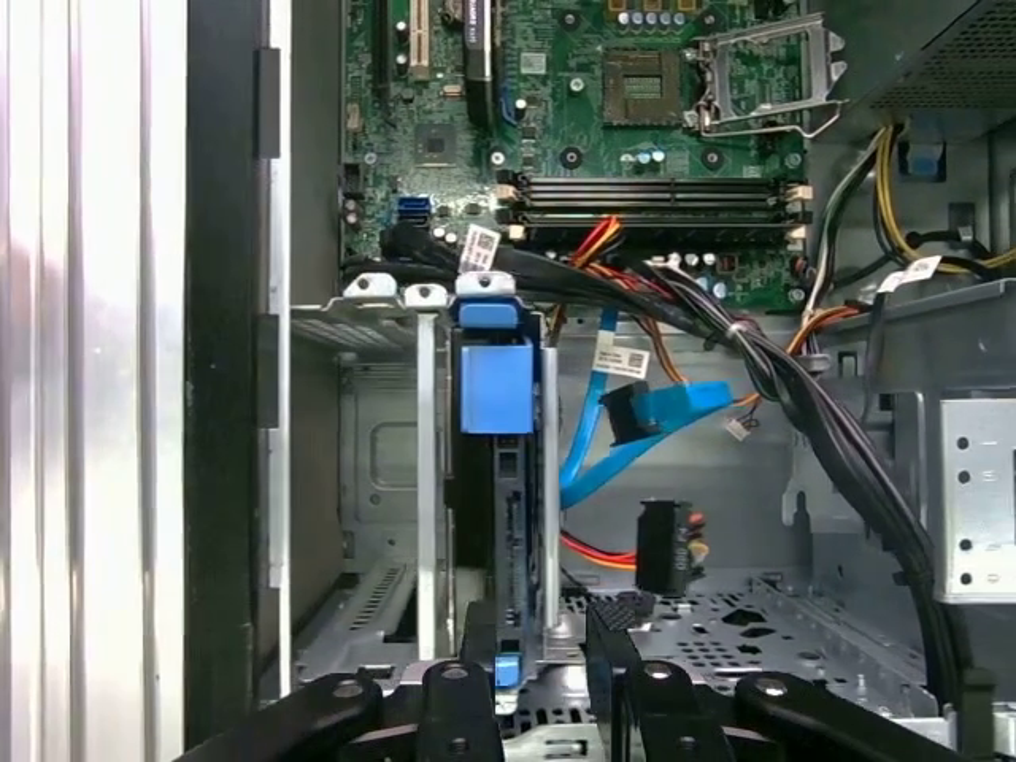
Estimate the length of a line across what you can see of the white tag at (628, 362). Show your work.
True span ≈ 2.5 cm
Edges: (594, 356), (649, 366)
Span in pixels = √((649 − 594)² + (366 − 356)²) = 56 px
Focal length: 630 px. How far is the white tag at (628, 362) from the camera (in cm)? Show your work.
Depth = focal length × true span ÷ span in pixels = 630 × 2.5 ÷ 56 = 28.1 cm
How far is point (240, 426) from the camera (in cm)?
17.0
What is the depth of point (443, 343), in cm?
19.6
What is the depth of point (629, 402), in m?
0.158
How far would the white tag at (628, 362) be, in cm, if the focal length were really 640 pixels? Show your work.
Depth = focal length × true span ÷ span in pixels = 640 × 2.5 ÷ 56 = 28.6 cm
